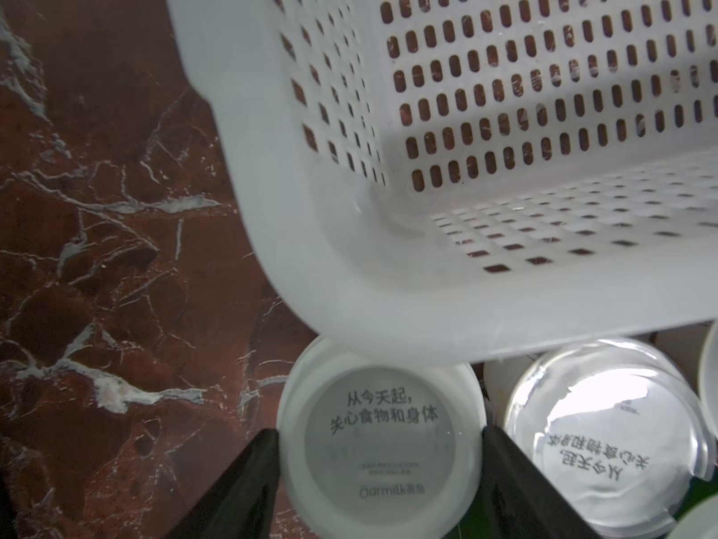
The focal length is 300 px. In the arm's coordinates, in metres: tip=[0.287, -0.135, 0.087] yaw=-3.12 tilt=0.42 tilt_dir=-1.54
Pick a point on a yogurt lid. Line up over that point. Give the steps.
Yogurt lid: pixel (380, 429)
Going straight down, the gripper lands at: (378, 439)
Offset right in the image ≈ 0.000 m
Offset up in the image ≈ 0.005 m
Image right, in the arm's axes = (cos(yaw), sin(yaw)) = (cos(-3.12), sin(-3.12)) = (-1.000, -0.022)
Image up, in the arm's axes = (-sin(yaw), cos(yaw)) = (0.022, -1.000)
Move = offset right × image right + offset up × image up = 0.000 × (-1.000, -0.022) + 0.005 × (0.022, -1.000) = (0.000, -0.005) m
New position = tip + move = (0.287, -0.135) + (0.000, -0.005) = (0.287, -0.140) m
Length of the move = √(0.000² + (-0.005)²) = 0.005 m
Lined up already (within 0.02 m)? 0.005 < 0.02, so yes
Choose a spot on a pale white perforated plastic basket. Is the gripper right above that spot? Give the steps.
Pale white perforated plastic basket: pixel (512, 176)
Going straight down, the gripper lands at: (378, 439)
Offset right in the image ≈ 0.069 m
Offset up in the image ≈ 0.092 m
Image right, in the arm's axes = (cos(yaw), sin(yaw)) = (cos(-3.12), sin(-3.12)) = (-1.000, -0.022)
Image up, in the arm's axes = (-sin(yaw), cos(yaw)) = (0.022, -1.000)
Move = offset right × image right + offset up × image up = 0.069 × (-1.000, -0.022) + 0.092 × (0.022, -1.000) = (-0.067, -0.094) m
New position = tip + move = (0.287, -0.135) + (-0.067, -0.094) = (0.220, -0.229) m
Length of the move = √((-0.067)² + (-0.094)²) = 0.115 m
Lined up (within 0.02 m)? 0.115 ≥ 0.02, so no
